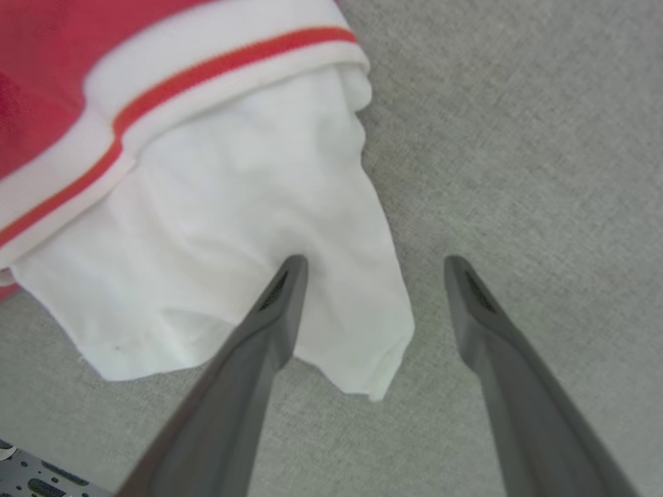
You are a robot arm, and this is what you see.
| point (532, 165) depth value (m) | 0.119 |
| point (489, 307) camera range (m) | 0.082 |
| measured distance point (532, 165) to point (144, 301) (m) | 0.145 |
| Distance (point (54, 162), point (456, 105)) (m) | 0.131 |
